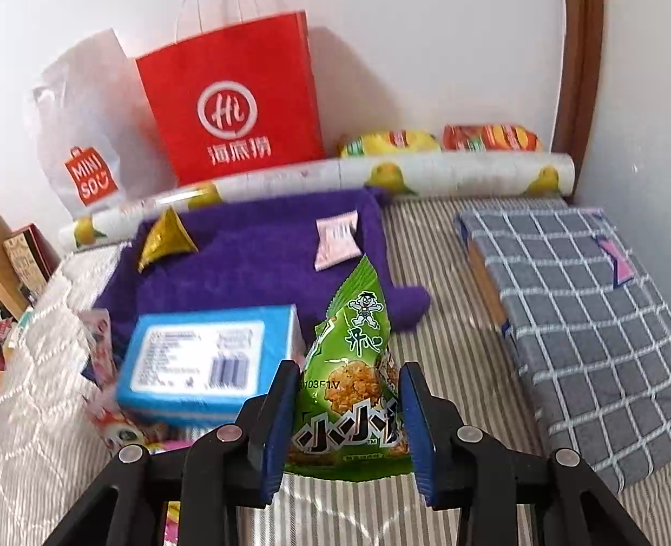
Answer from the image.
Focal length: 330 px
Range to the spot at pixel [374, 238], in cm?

About 36.4 cm.

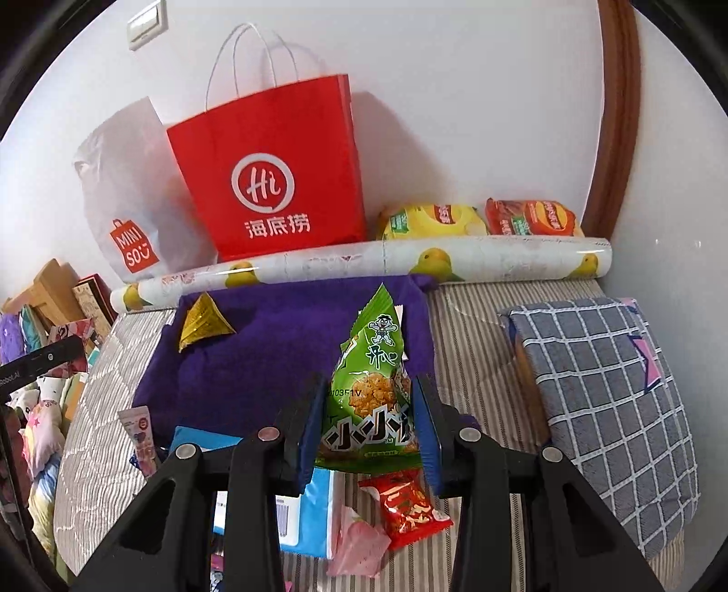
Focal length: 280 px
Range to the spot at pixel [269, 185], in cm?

About 30.4 cm.

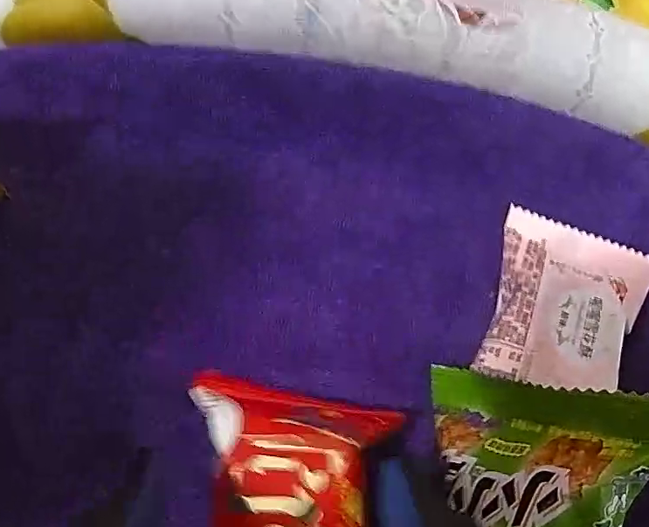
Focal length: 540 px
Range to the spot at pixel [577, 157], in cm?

About 17.3 cm.

